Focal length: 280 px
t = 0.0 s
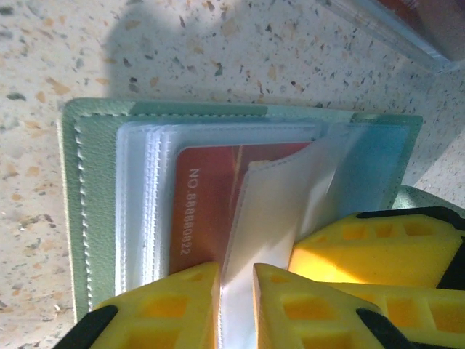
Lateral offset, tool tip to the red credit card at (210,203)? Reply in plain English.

0.7 cm to the left to line up with the red credit card at (210,203).

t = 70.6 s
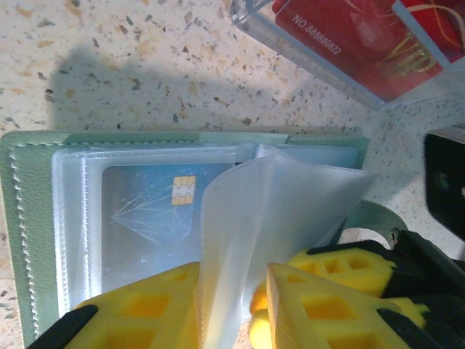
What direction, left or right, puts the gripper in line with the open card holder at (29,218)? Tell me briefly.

Left, no doubt.

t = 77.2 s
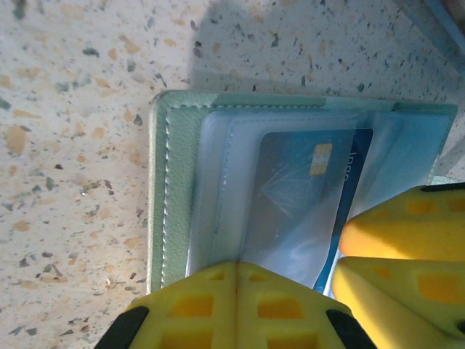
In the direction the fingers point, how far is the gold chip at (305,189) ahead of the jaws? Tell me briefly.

About 1.7 cm.

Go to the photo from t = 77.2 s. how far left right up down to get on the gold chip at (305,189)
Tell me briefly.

About 2.3 cm to the right and 2.4 cm up.

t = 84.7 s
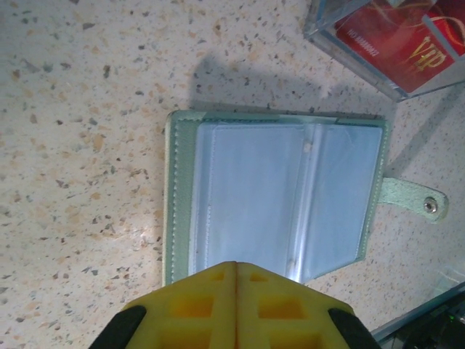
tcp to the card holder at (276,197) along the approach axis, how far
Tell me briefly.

Around 5.3 cm to go.

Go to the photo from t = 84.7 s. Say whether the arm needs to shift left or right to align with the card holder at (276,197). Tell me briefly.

I'd say right.

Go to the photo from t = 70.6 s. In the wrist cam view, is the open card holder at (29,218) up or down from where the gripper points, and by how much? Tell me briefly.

Move 2.5 cm up.

